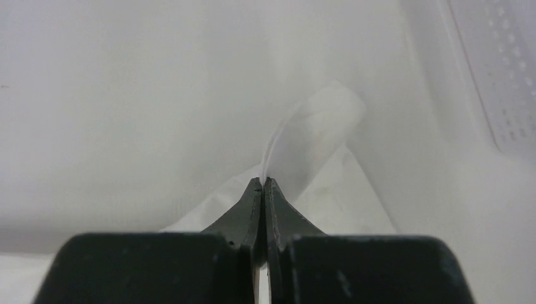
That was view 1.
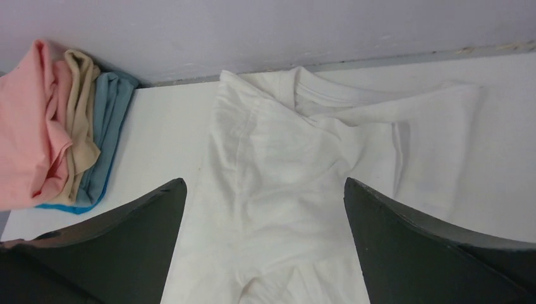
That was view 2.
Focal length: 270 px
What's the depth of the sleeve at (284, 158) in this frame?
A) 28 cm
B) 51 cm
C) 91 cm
A)
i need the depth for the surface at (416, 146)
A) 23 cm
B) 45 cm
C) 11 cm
A)
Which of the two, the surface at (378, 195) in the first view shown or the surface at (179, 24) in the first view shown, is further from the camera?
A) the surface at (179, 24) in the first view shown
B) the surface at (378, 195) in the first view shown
A)
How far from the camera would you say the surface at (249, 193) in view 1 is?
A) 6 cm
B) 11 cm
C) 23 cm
B)
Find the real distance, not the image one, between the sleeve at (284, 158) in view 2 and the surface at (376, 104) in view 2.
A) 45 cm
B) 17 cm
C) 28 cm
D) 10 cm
D)
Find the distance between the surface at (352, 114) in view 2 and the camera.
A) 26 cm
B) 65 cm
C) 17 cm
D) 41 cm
A)
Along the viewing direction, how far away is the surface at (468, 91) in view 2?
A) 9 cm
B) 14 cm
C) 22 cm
C)
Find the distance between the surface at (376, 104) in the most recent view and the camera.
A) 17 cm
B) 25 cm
B)
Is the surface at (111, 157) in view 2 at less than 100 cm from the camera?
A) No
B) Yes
B)
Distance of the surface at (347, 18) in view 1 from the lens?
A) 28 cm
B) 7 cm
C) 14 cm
A)
